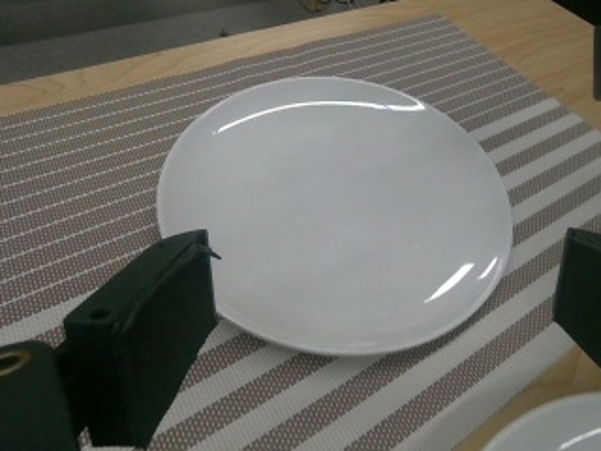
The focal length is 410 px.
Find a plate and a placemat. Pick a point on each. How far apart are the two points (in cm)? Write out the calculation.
Plate: pixel (339, 185), depth ≈ 25.3 cm
Placemat: pixel (53, 168), depth ≈ 24.0 cm
Difference across the image ≈ 17.0 cm
Depth difference = 25.3 − 24.0 = 1.3 cm
Total distance = √(difference across the image² + depth difference²) = √(17.0² + 1.3²) = 17.0 cm
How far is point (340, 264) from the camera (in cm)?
22.0
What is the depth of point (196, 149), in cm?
24.2
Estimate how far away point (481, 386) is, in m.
0.19
